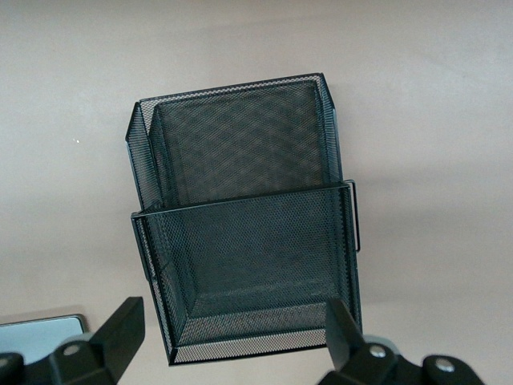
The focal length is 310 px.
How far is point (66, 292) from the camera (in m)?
0.536
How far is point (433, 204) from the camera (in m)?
0.497
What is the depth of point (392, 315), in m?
0.538
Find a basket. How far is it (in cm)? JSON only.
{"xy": [249, 249], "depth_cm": 51.0}
